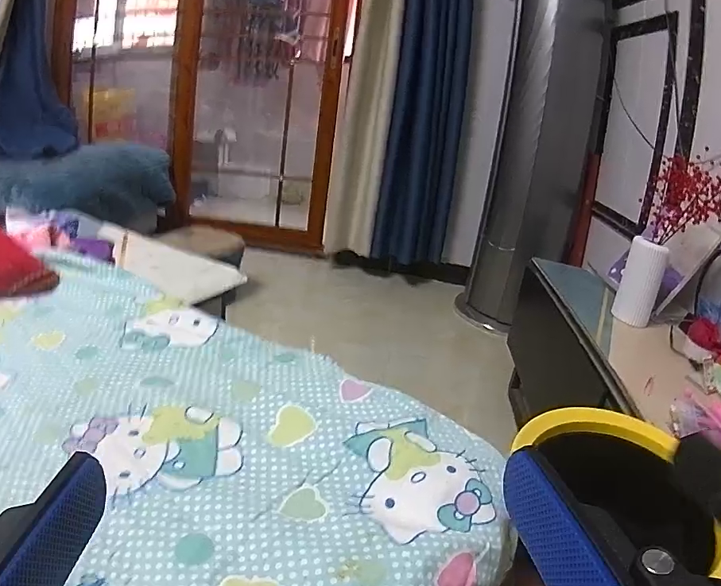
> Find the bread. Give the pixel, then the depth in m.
The camera can't see the bread from here.
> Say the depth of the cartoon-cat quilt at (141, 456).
Somewhere near 0.28 metres.
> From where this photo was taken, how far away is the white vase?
The white vase sits about 0.99 metres away.
